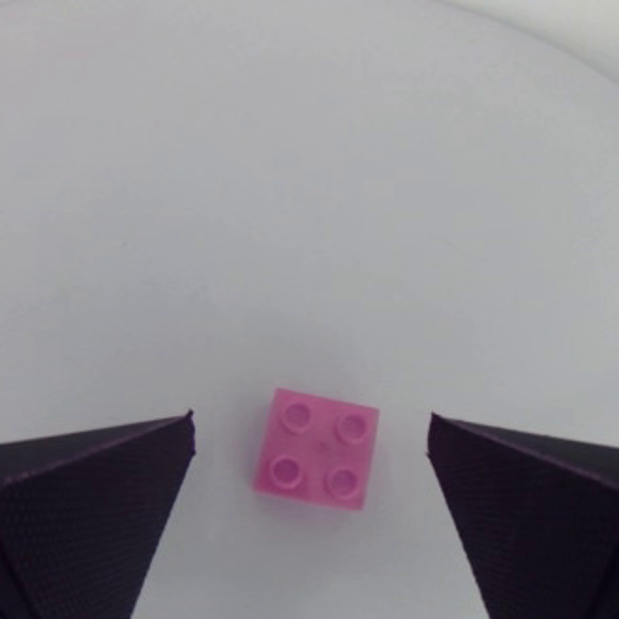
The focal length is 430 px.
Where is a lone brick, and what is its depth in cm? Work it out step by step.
Location: (317, 447)
Edges: (264, 439), (370, 461)
Span in pixels = √((370 − 264)² + (461 − 439)²) = 108 px
Actual span ≈ 3.2 cm
Distance = focal length × actual span / span in pixels = 430 × 3.2 / 108 = 12.7 cm
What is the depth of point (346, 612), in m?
0.11
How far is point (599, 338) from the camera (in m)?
0.16
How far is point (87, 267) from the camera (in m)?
0.15
